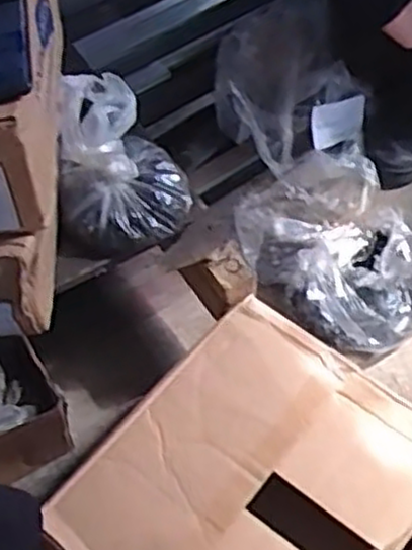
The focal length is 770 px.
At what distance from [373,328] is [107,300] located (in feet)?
1.075

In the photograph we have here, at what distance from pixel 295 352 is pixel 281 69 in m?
0.493

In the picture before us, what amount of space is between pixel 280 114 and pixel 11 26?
563mm

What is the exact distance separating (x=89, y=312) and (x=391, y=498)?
435 millimetres

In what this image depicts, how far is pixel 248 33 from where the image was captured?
3.646ft

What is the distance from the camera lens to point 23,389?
83.1cm

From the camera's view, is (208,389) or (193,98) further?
(193,98)

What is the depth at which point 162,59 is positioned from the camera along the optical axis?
1170 mm

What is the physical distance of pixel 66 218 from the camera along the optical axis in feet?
2.604

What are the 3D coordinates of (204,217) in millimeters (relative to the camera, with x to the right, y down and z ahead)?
(-1, -64, 847)

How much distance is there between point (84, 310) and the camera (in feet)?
3.176

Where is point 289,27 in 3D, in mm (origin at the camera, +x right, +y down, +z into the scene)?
(125, -371, 1141)

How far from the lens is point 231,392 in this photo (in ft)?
2.486

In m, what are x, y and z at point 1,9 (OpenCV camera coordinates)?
(-0.168, -0.218, 0.619)

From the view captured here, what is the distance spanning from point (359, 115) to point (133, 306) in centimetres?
45.3

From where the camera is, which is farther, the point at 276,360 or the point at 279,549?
the point at 276,360

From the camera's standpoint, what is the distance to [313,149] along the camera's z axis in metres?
1.100

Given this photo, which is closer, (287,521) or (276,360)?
(287,521)

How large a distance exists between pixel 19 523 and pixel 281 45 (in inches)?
34.80

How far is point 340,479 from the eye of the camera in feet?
2.353

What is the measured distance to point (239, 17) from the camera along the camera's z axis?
3.945 feet

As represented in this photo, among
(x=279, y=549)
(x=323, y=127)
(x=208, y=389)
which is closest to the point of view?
(x=279, y=549)

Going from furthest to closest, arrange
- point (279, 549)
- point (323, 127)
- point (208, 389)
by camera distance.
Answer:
point (323, 127)
point (208, 389)
point (279, 549)
